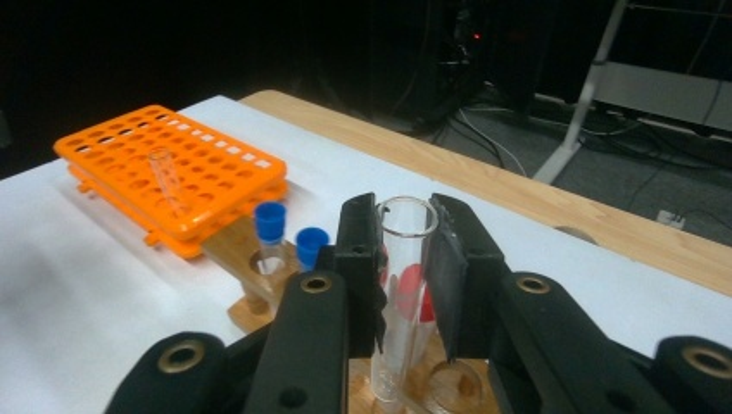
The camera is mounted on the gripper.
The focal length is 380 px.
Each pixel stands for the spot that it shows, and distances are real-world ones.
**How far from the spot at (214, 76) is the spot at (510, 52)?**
1.29 meters

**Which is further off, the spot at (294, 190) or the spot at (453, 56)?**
the spot at (453, 56)

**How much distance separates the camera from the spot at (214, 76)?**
1.37 meters

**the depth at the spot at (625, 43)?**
1.55 meters

